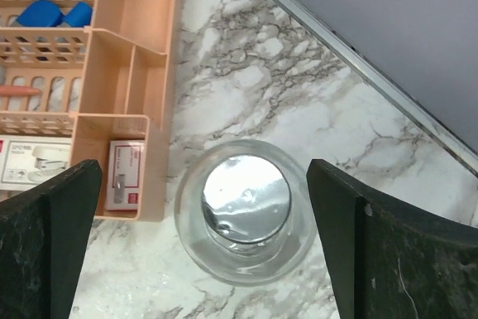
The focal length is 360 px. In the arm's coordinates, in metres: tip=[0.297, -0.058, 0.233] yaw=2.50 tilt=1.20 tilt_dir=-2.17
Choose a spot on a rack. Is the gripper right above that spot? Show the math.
Rack: at (100, 65)
Where the gripper would land: (234, 212)
Error right in the image ≈ -0.119 m
Error up in the image ≈ 0.128 m
Image right, in the arm's axes = (cos(yaw), sin(yaw)) = (cos(2.50), sin(2.50)) = (-0.801, 0.598)
Image up, in the arm's axes = (-sin(yaw), cos(yaw)) = (-0.598, -0.801)
Move = error right × image right + error up × image up = -0.119 × (-0.801, 0.598) + 0.128 × (-0.598, -0.801) = (0.019, -0.174) m
Target = tip + move = (0.297, -0.058) + (0.019, -0.174) = (0.316, -0.232) m
Length of the move = √(0.019² + (-0.174)²) = 0.175 m
Lined up (within 0.02 m)? 0.175 ≥ 0.02, so no
